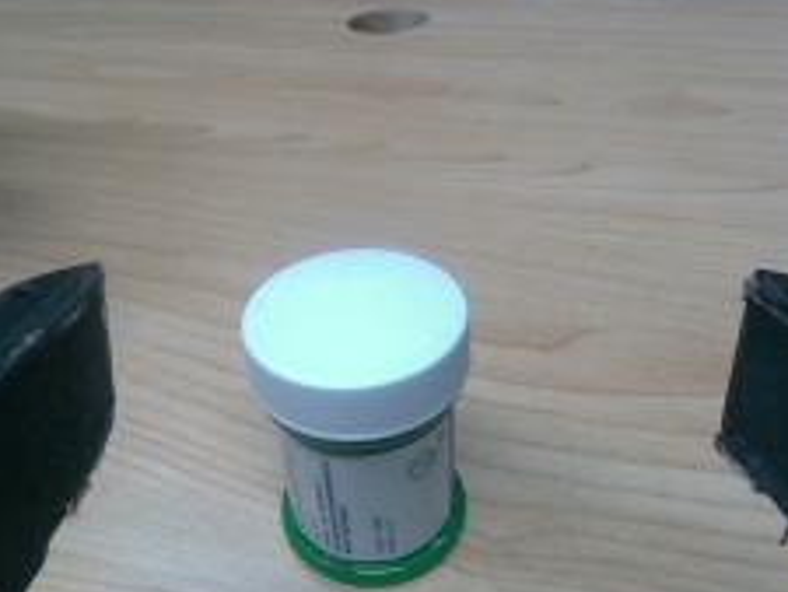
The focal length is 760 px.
gripper aperture needed for the lid seen at (355, 317)? Use centimetres. Number only. 3.7
distance camera the lid seen at (355, 317)
Use centimetres. Number only. 13.3
